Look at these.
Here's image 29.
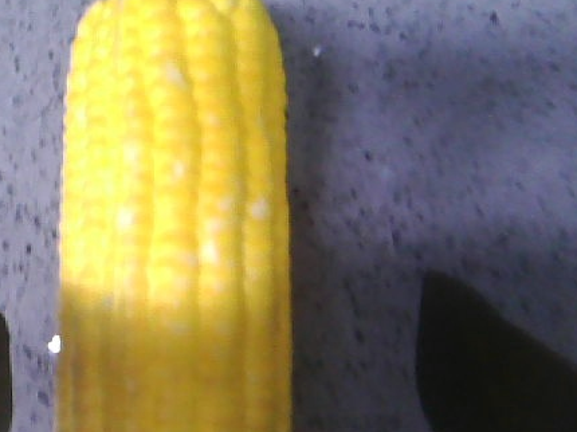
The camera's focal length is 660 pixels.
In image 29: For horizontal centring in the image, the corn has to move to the right.
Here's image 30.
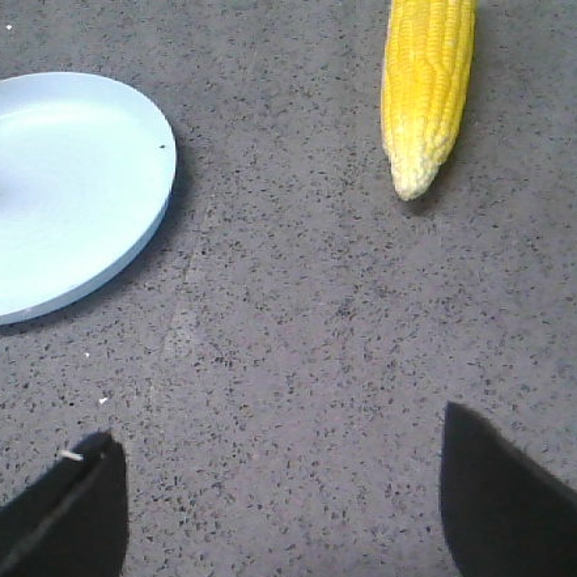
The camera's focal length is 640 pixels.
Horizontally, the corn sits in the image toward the right.
